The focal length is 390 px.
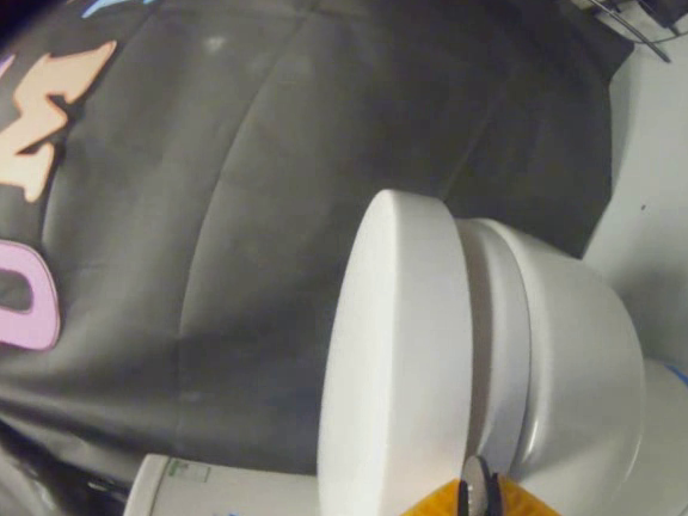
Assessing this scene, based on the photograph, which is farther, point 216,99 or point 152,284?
point 152,284

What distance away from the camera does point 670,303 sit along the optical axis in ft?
1.21

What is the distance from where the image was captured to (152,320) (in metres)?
0.69

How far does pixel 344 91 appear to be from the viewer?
1.866 feet

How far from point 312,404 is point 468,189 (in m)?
0.55

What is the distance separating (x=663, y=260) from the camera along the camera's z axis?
0.41m

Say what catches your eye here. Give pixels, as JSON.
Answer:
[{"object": "bowl", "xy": [582, 392]}, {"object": "seat", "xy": [497, 332]}]

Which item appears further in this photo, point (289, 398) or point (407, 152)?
point (289, 398)

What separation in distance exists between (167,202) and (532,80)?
2.155ft

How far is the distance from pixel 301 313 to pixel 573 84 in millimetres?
706

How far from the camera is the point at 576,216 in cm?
60.8

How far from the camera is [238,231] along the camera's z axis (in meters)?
0.63

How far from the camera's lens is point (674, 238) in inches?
15.90

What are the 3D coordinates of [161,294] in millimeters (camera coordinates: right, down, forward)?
(-343, 54, 672)

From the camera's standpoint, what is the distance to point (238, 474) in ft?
1.53

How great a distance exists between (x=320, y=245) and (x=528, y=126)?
41.8 centimetres

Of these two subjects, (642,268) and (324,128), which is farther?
(324,128)

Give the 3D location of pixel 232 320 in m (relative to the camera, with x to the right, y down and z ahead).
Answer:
(-0.206, 0.116, 0.684)
